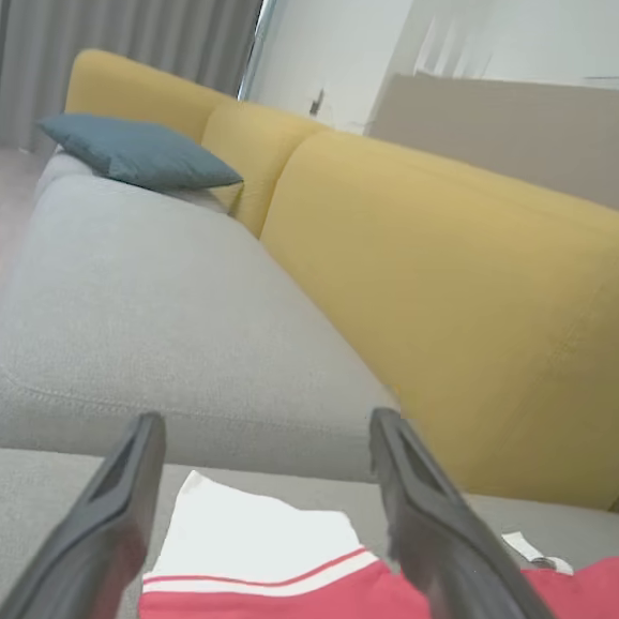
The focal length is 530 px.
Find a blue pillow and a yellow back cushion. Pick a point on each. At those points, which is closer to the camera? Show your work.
Blue pillow: pixel (137, 151), depth ≈ 148.7 cm
Yellow back cushion: pixel (532, 312), depth ≈ 63.1 cm
Depths: 63.1 < 148.7
Closer to the camera: yellow back cushion
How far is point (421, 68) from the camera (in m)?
1.65
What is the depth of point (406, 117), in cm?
154.5
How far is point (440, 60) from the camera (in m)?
1.65
